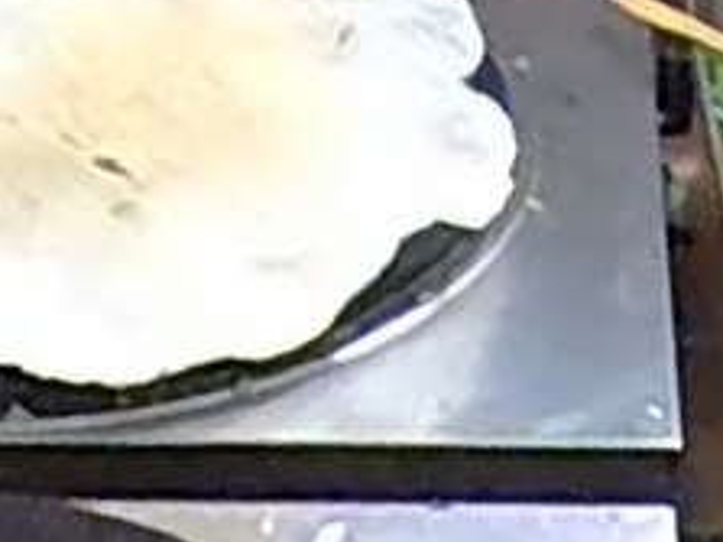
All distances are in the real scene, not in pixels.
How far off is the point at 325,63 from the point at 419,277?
13.1 centimetres

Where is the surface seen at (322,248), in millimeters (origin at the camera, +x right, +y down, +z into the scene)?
(-15, -9, 855)

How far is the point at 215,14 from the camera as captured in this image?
1014mm

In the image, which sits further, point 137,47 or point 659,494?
point 137,47

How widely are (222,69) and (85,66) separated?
0.06m

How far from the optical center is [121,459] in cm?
81.6

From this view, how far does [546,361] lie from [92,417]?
0.18m

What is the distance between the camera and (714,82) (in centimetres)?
105.9

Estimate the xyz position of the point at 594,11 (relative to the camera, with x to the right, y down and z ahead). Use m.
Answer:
(0.120, -0.134, 1.073)

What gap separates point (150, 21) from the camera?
3.333ft

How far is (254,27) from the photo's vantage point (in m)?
1.00

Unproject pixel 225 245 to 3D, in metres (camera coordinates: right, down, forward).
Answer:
(-0.055, -0.011, 0.870)

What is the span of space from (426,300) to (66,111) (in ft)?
0.60

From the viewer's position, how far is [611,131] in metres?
1.02

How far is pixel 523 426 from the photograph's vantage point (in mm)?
801

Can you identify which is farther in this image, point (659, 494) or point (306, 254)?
point (306, 254)

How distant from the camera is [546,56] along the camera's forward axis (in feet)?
3.45

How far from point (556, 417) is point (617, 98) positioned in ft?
0.93

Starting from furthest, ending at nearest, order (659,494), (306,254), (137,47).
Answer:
1. (137,47)
2. (306,254)
3. (659,494)

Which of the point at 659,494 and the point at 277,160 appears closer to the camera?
the point at 659,494

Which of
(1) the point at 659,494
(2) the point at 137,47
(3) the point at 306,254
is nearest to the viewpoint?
(1) the point at 659,494

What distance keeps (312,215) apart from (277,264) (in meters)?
0.03

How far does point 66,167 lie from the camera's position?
0.91 metres
